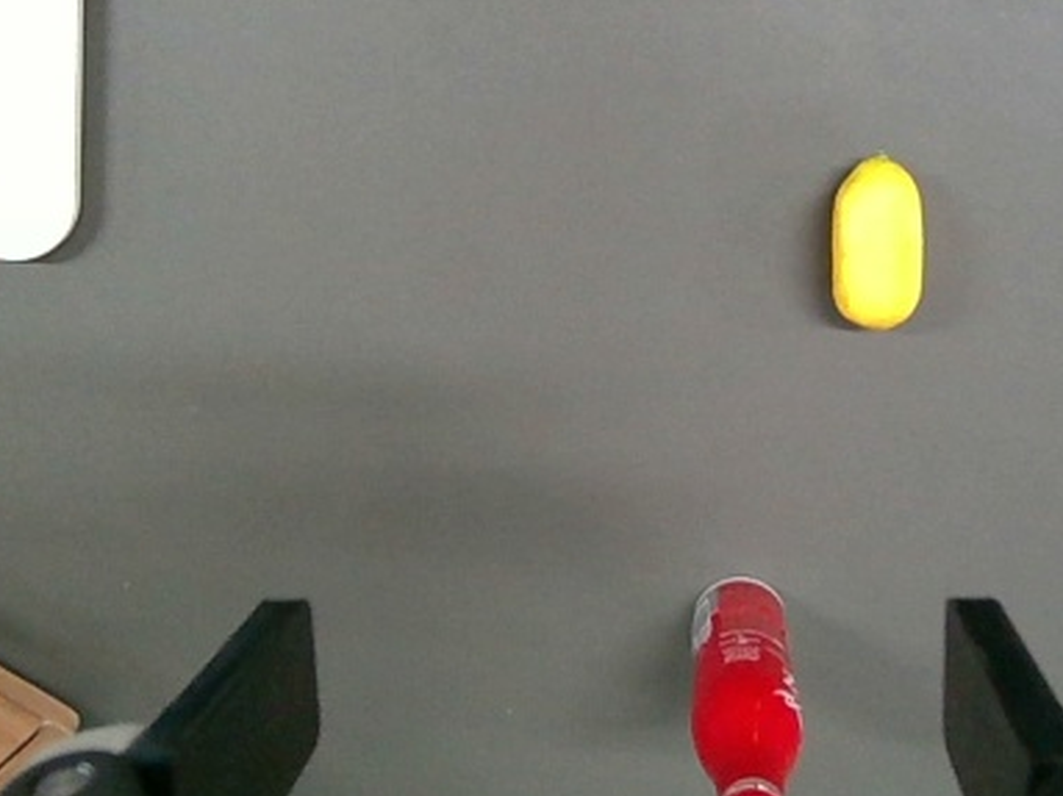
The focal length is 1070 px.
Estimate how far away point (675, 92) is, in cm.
56.7
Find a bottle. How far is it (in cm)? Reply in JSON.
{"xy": [742, 708], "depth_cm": 48.5}
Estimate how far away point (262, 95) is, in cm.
56.5
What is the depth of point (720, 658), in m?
0.53
